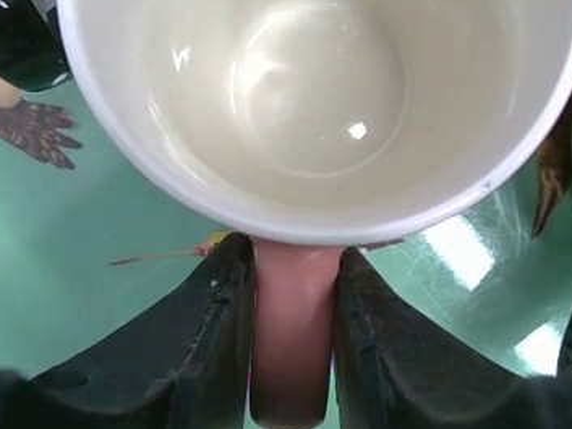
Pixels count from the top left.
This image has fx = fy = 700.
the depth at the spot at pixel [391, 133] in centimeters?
14.7 centimetres.
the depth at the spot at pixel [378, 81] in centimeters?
14.8 centimetres.
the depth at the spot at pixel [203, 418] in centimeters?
8.9 centimetres.
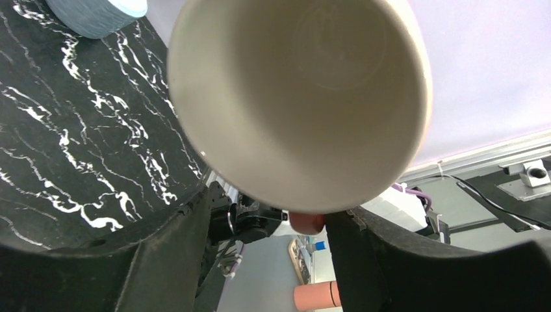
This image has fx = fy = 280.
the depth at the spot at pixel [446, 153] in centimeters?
70.3 centimetres.
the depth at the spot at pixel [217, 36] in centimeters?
9.5 centimetres.
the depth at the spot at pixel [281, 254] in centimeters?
77.6 centimetres.
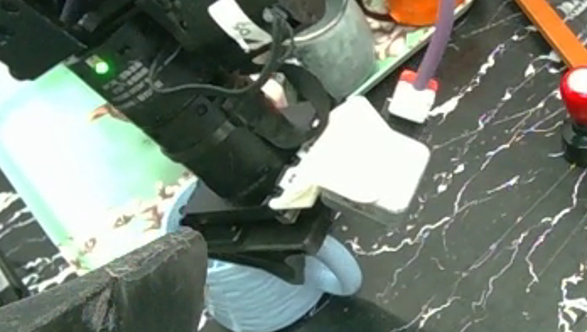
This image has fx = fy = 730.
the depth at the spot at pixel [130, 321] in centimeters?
12.2 centimetres.
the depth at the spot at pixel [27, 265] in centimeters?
67.0 centimetres.
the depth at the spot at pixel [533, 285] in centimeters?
48.6 centimetres.
